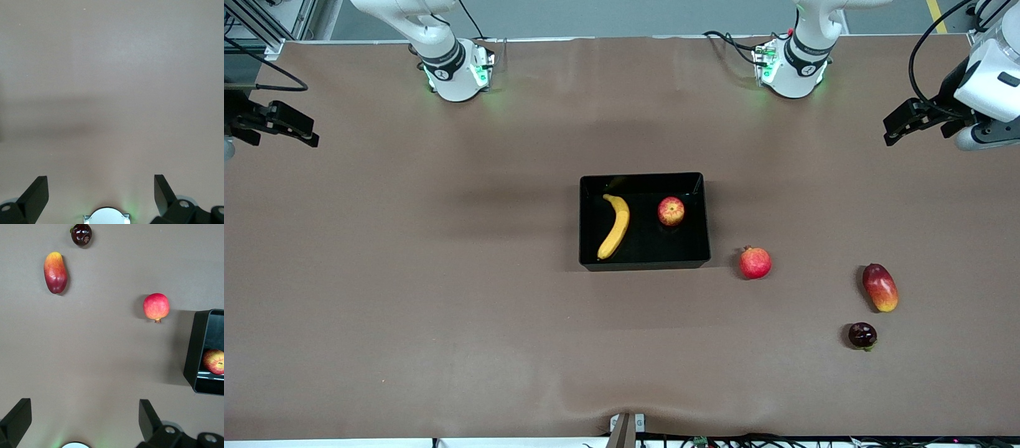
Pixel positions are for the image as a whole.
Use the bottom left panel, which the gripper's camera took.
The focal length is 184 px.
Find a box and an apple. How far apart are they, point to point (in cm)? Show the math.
Box: pixel (194, 352), depth ~ 55.1 cm
Apple: pixel (217, 361), depth ~ 53.6 cm
Offset across the image ~ 6.6 cm
Depth offset = 55.1 - 53.6 = 1.5 cm
Total distance = sqrt(offset across the image**2 + depth offset**2) = sqrt(6.6**2 + 1.5**2) = 6.8 cm
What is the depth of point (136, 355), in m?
0.620
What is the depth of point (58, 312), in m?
0.610
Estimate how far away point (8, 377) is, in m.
0.666
